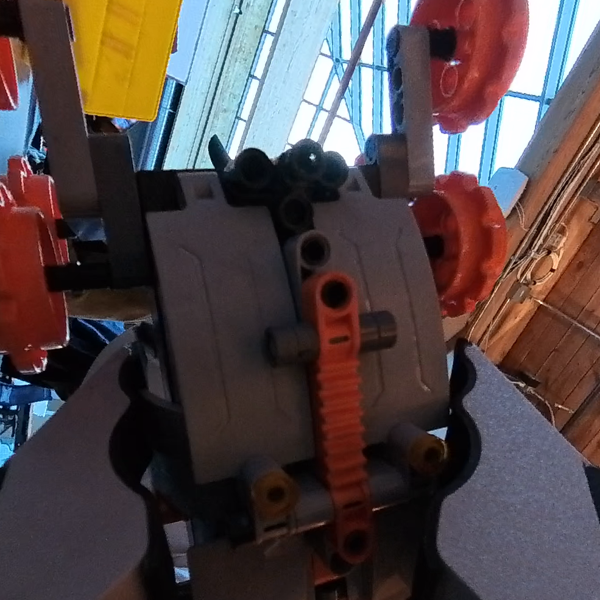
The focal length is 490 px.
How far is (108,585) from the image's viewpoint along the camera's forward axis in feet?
0.202

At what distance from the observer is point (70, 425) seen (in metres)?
0.096

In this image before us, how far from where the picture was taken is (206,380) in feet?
0.299

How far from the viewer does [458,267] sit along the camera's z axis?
5.03 inches

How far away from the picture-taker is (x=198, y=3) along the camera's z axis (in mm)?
4599

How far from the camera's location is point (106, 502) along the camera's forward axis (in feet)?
0.251

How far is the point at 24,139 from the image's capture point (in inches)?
18.80

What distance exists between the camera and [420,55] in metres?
0.123

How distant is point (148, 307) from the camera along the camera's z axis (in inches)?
4.68
